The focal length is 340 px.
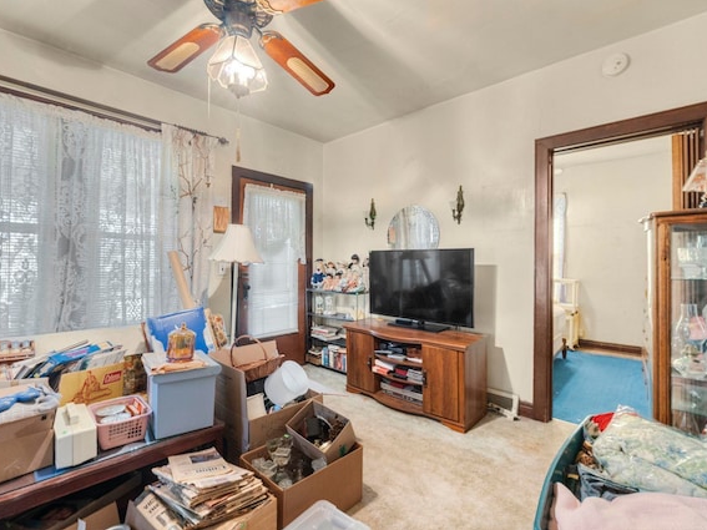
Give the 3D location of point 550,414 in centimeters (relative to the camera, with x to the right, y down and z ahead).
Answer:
(152, 115, 254)

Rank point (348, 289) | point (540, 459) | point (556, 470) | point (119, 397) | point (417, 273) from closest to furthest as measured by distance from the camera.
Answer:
point (556, 470) → point (119, 397) → point (540, 459) → point (417, 273) → point (348, 289)

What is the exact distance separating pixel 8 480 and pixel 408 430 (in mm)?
2082

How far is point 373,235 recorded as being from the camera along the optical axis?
145 inches

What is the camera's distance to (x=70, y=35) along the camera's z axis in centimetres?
222

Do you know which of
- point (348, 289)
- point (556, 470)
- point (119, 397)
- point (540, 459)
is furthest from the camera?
point (348, 289)

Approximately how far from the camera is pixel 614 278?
4.63 metres

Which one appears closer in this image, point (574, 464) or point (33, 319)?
point (574, 464)

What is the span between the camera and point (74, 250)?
2378mm

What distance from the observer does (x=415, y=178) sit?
331 centimetres

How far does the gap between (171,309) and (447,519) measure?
2.44 meters

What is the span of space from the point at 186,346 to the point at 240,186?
2.18m

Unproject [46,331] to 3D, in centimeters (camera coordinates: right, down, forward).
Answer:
(-204, 44, 230)

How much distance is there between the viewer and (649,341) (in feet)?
6.92

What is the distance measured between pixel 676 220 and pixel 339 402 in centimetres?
262

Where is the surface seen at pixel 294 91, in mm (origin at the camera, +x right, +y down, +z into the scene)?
(-495, -1481, 2887)

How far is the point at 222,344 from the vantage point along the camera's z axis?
2.41 metres

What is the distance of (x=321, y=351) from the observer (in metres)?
3.91

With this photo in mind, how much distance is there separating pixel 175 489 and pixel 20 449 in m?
0.51

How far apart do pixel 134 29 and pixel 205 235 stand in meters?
1.48

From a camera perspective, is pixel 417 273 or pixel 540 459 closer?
pixel 540 459

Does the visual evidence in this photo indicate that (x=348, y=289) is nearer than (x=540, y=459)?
No

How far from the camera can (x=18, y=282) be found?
2.20 metres
